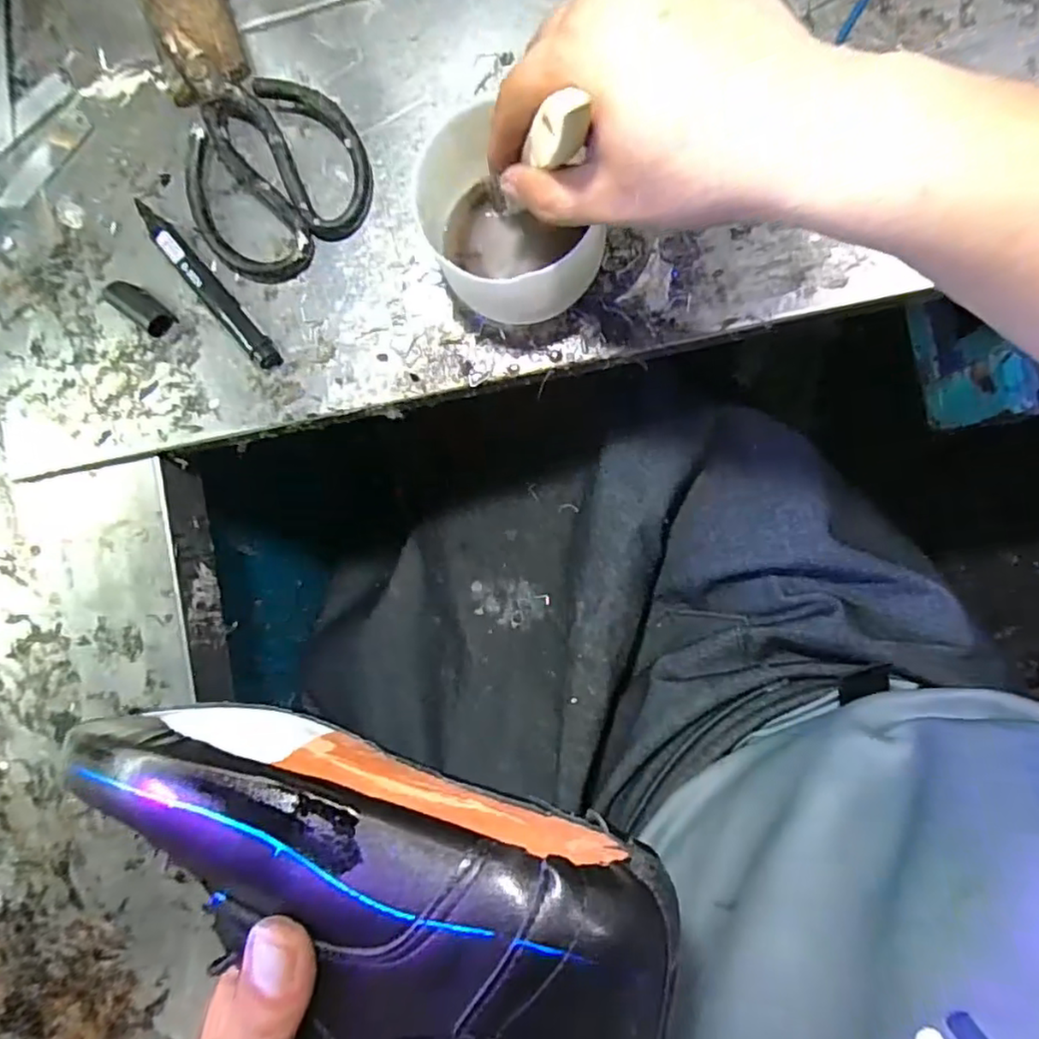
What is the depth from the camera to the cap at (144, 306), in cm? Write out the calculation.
Edges: (109, 284), (169, 331)
True size across the view ≈ 4.5 cm
Size in pixels = sqrt((169 - 109)^2 + (331 - 284)^2) = 76 px
Focal length ≈ 630 px
Distance from the camera = focal length * true size / size in pixels = 630 * 4.5 / 76 = 37.3 cm
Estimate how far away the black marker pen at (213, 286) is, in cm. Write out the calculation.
Edges: (135, 202), (275, 367)
True size across the view ≈ 12.6 cm
Size in pixels = sqrt((275 - 135)^2 + (367 - 202)^2) = 216 px
Distance from the camera = focal length * true size / size in pixels = 630 * 12.6 / 216 = 36.8 cm
